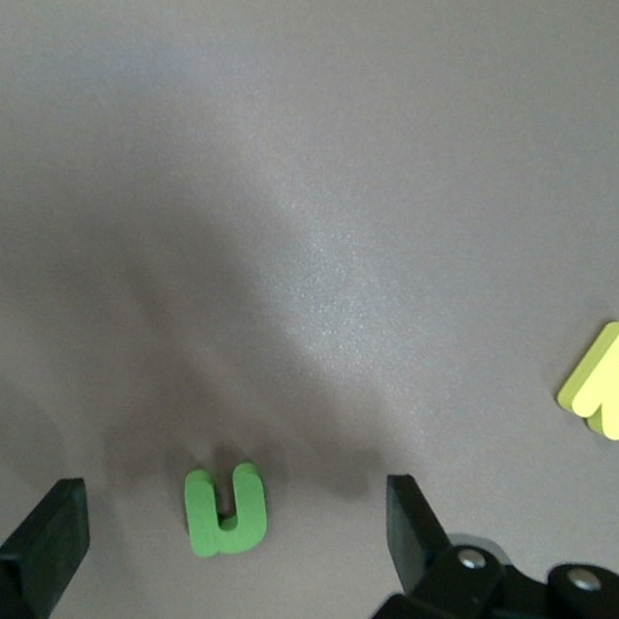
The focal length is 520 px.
Input: left/right distance from the fingertips to the green letter @ (249, 513)
Output: right by 4 mm
Input: Find the depth of the green letter @ (249, 513).
Output: around 152 mm
